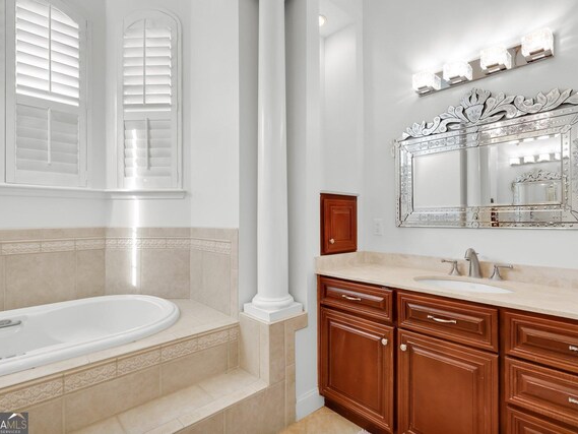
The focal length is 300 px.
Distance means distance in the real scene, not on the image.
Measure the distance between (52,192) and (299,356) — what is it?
2.20 metres

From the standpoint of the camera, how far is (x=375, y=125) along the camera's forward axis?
8.20ft

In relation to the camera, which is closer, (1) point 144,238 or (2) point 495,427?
(2) point 495,427

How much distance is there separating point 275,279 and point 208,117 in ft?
4.57

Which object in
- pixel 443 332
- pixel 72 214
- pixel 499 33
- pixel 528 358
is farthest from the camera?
pixel 72 214

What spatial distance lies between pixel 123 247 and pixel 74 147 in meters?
0.90

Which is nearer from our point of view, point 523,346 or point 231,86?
point 523,346

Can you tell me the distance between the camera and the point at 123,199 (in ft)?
8.57

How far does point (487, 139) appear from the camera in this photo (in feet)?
6.26

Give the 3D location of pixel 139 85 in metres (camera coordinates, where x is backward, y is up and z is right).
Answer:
(-2.58, 1.12, -1.28)

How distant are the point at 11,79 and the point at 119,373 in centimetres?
217

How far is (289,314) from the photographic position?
1.96 metres

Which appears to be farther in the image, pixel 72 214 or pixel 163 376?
pixel 72 214

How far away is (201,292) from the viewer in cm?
251

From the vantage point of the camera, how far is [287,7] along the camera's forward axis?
2175 mm

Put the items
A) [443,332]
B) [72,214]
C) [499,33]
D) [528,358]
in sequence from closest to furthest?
[528,358], [443,332], [499,33], [72,214]

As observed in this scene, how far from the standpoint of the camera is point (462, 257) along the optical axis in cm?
201

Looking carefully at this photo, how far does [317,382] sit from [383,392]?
53cm

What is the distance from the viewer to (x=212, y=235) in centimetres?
237

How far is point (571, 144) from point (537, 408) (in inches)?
52.0

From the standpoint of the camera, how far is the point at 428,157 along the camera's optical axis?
7.19 ft

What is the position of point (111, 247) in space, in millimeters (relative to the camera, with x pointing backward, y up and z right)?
(-2605, -263, -1537)

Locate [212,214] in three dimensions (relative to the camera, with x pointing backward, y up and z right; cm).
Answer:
(-239, 2, -60)
